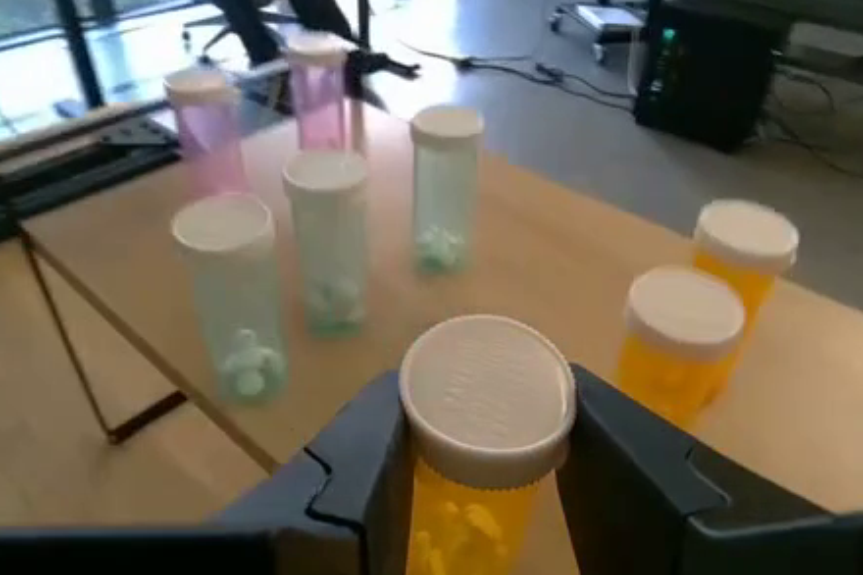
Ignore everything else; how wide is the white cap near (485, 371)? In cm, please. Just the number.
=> 2.5
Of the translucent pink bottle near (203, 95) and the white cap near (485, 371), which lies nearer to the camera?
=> white cap
